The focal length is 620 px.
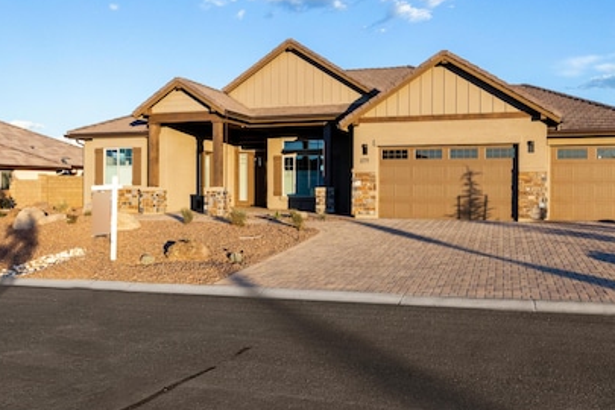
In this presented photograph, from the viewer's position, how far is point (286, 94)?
26361 mm

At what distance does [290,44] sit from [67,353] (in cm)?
2108

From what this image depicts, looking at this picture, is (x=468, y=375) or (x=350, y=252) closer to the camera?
(x=468, y=375)

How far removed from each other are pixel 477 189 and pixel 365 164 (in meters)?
4.05

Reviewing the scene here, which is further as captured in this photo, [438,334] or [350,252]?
[350,252]

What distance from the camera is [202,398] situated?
5441mm

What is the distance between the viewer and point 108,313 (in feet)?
29.9

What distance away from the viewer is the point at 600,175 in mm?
20929

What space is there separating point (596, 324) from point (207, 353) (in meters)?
4.95

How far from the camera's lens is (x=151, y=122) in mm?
24042

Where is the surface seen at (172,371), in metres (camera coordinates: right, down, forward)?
(-1.35, 1.66, 6.24)

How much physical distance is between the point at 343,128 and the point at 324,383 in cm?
1712

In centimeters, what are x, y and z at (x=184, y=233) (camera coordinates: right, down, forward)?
(-345, 79, 1748)

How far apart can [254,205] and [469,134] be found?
1136 centimetres

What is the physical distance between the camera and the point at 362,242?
16320 millimetres

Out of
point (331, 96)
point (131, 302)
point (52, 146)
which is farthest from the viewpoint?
point (52, 146)

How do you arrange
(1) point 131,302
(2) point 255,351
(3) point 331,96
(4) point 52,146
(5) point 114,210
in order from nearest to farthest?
(2) point 255,351
(1) point 131,302
(5) point 114,210
(3) point 331,96
(4) point 52,146

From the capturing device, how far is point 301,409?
5.15 m

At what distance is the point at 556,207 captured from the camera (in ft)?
70.0

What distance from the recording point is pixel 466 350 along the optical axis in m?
6.84

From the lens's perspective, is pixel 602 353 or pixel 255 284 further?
pixel 255 284

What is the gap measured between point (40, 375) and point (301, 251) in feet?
30.2

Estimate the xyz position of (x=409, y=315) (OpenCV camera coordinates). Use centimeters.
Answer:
(144, 155, 872)
